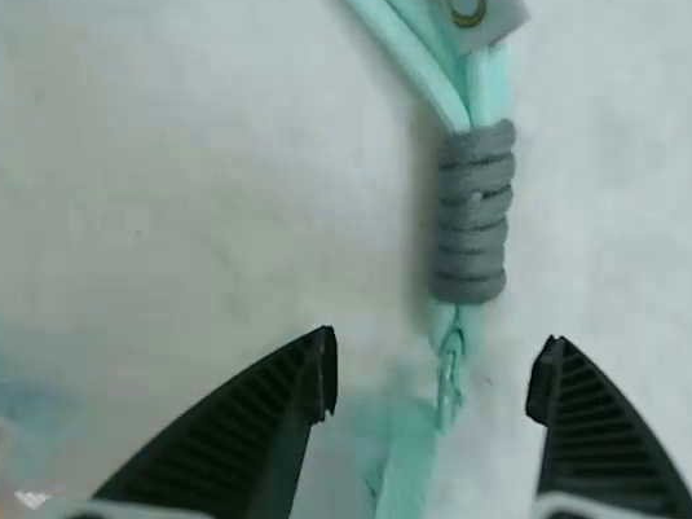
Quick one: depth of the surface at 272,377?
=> 11.3 cm
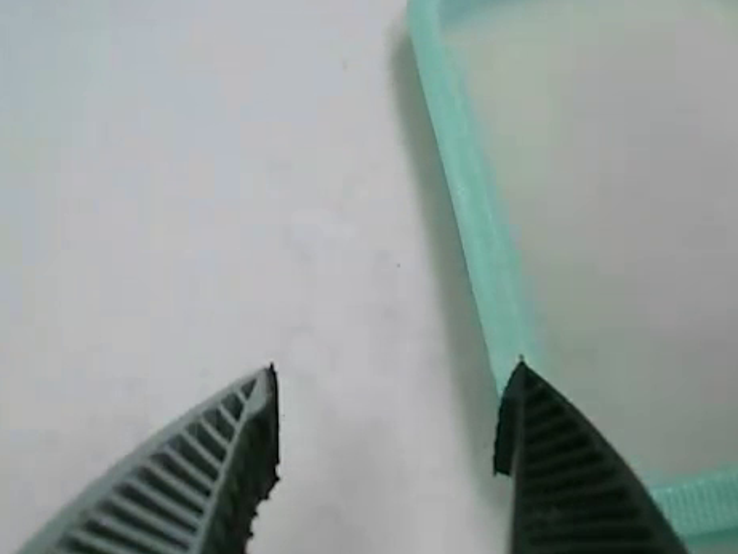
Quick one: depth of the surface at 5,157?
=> 30.6 cm
